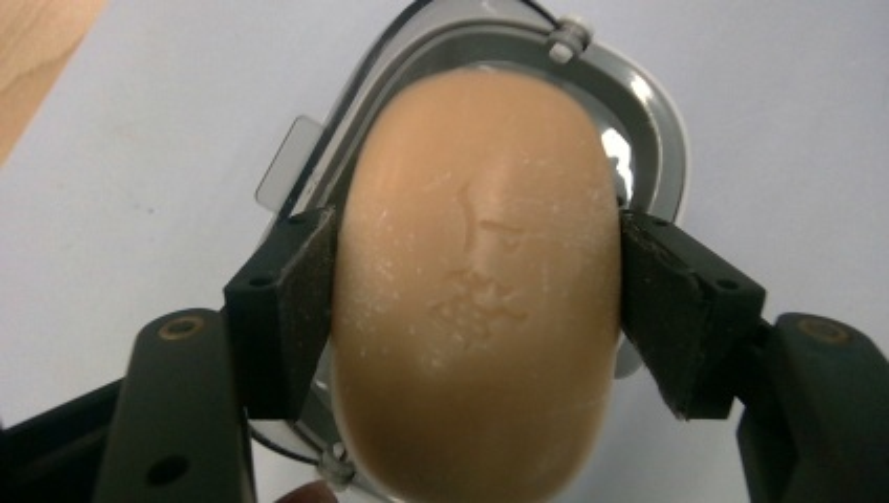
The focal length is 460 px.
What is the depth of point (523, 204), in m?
0.080
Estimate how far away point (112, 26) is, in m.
0.164
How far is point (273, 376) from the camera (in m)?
0.074
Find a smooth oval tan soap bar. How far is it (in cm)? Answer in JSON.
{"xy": [476, 288], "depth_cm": 7.6}
